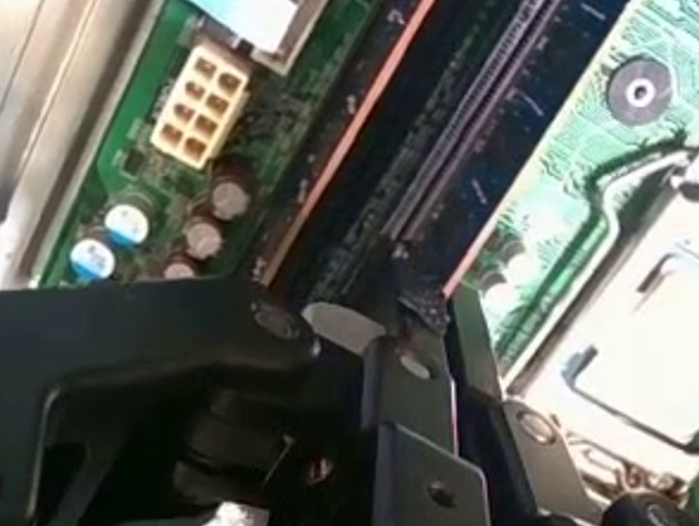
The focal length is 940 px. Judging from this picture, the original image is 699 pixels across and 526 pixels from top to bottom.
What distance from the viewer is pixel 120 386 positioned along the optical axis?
0.295 feet

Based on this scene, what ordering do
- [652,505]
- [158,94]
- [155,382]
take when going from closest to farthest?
1. [155,382]
2. [652,505]
3. [158,94]

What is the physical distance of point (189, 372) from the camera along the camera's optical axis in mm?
97

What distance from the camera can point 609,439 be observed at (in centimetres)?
19.6

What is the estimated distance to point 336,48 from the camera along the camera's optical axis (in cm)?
16.7

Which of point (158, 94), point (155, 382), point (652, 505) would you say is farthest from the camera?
point (158, 94)

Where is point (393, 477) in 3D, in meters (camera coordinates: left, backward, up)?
(-0.004, -0.091, -0.021)

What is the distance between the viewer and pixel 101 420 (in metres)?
0.090

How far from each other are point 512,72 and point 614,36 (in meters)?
0.018

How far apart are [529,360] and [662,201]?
0.041m

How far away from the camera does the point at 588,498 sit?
0.114 meters

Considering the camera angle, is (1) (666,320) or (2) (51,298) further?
(1) (666,320)

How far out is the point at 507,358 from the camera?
193mm

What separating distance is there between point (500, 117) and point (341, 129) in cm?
3.0

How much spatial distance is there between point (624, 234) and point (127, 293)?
0.362 feet

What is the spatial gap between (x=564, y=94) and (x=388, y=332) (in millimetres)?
54

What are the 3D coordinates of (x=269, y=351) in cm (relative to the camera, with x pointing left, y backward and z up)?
(0.9, -10.6, -1.0)

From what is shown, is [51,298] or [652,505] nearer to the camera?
[51,298]

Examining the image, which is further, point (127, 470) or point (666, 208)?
point (666, 208)

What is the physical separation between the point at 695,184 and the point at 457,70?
2.03 inches

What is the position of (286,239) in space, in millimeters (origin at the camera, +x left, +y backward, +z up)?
(11, -163, 4)

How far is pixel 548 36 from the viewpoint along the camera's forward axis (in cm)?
16.2

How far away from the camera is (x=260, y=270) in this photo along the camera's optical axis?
0.167 metres
